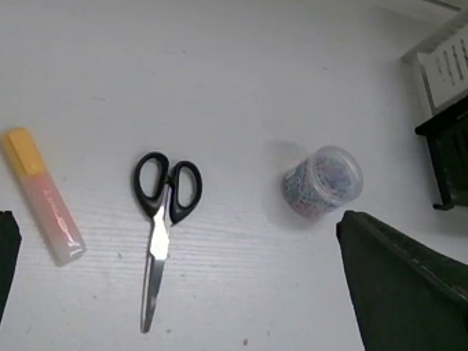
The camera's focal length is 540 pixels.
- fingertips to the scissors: 328 millimeters.
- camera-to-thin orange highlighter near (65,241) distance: 423 millimeters.
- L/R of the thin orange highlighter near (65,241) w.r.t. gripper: Left.
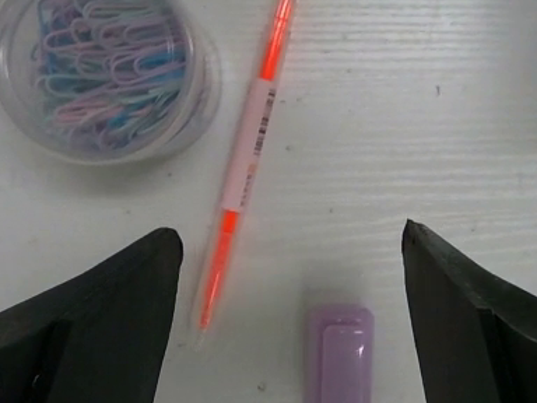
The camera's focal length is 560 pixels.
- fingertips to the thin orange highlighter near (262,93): 72 millimeters.
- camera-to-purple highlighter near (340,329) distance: 202 millimeters.
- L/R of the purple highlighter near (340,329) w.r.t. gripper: Right.
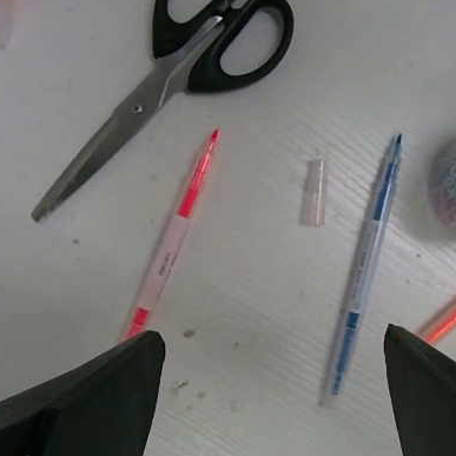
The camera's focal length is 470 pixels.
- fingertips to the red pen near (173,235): 103 millimeters.
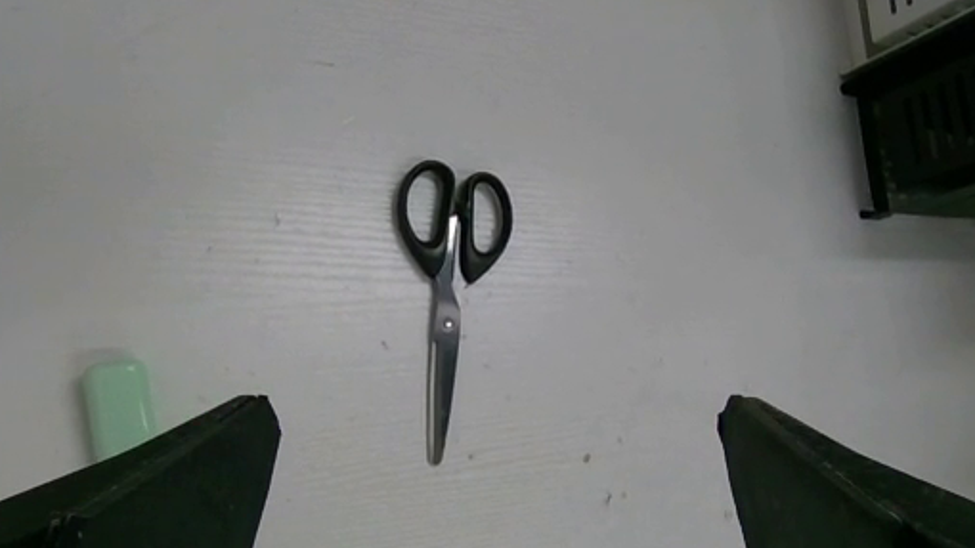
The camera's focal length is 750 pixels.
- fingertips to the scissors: 255 millimeters.
